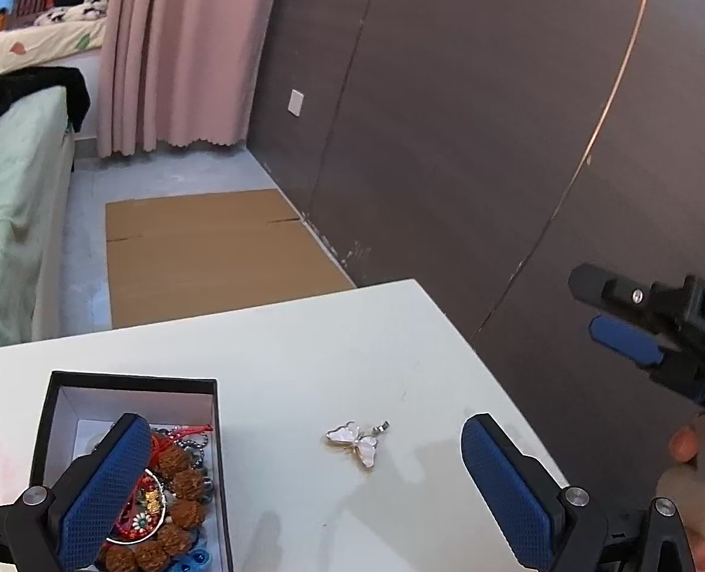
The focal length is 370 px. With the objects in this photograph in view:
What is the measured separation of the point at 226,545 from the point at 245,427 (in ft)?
0.37

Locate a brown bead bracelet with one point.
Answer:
[175,498]

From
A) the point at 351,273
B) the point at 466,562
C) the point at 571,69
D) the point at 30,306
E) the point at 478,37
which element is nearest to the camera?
the point at 466,562

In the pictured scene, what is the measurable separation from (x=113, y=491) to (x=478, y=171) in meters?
0.78

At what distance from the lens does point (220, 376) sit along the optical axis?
0.26 m

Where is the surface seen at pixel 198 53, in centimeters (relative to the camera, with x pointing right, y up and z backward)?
(-58.5, 96.4, -119.5)

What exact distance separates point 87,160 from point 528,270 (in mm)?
1681

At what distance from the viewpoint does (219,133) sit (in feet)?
4.91

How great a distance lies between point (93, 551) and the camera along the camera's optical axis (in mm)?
51

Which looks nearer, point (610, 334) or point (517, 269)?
point (610, 334)

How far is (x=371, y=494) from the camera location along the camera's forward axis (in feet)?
0.75

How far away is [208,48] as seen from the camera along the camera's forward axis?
47.60 inches

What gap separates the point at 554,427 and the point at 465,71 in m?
0.75

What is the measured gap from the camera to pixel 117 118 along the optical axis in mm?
1154

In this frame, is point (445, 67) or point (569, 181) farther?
point (445, 67)

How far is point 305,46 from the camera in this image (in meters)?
1.14

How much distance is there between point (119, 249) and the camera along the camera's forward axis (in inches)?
36.93

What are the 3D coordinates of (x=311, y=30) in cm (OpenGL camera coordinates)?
(-11.4, 91.9, -109.7)
